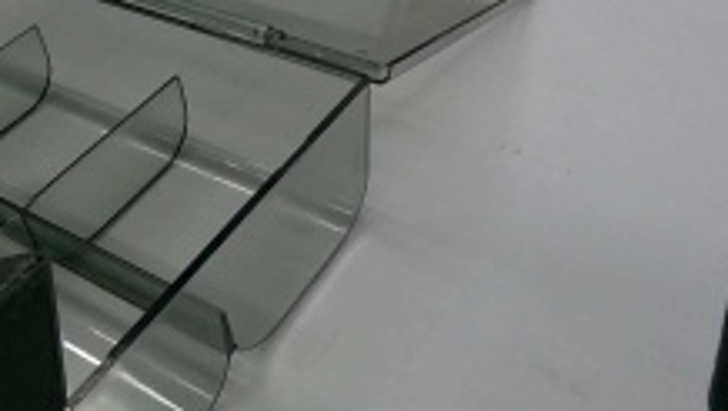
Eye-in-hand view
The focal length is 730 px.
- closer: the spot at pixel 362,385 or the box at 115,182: spot at pixel 362,385
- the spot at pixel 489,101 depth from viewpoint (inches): 9
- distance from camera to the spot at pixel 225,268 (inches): 5
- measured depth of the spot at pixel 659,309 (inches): 7
